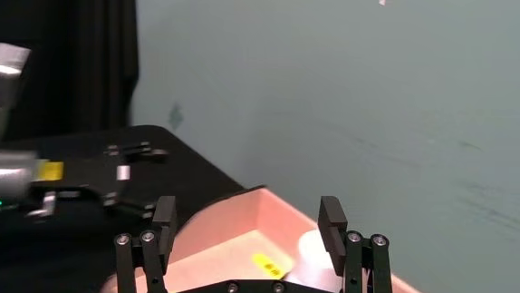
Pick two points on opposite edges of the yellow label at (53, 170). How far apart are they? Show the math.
Real size ~ 2.3 cm
Edges: (39, 170), (62, 170)
Size in pixels = 62 - 39 = 23 px
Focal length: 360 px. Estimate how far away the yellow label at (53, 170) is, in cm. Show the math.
Depth = focal length * real size / size in pixels = 360 * 2.3 / 23 = 36.0 cm
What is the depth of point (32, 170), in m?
0.367
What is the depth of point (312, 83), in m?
0.537
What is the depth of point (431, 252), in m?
0.414
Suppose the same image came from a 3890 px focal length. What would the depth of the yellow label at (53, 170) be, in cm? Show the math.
Depth = focal length * real size / size in pixels = 3890 * 2.3 / 23 = 389.0 cm
